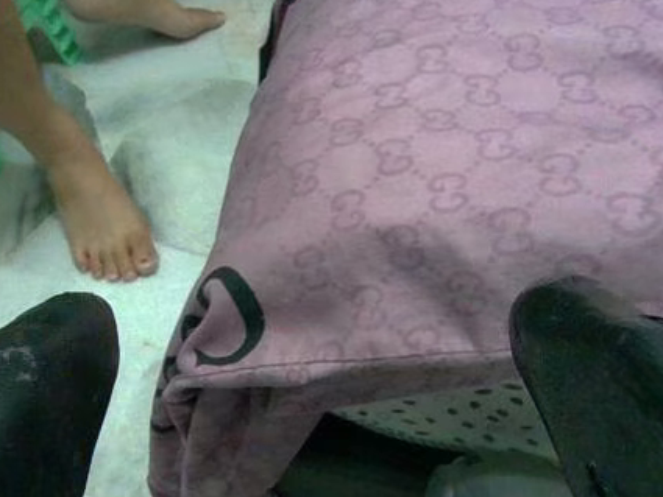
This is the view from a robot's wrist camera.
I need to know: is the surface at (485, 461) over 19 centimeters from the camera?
yes
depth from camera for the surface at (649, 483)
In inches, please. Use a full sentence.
In this image, the depth of the surface at (649, 483) is roughly 2.7 inches.
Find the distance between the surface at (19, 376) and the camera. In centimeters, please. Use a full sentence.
From where the picture was taken, the surface at (19, 376) is about 6.5 centimeters away.
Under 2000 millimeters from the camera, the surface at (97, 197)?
yes
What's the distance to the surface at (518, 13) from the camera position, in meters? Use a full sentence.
The range from the camera to the surface at (518, 13) is 0.268 meters.
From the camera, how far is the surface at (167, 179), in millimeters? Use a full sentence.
Looking through the camera, the surface at (167, 179) is about 823 millimeters away.
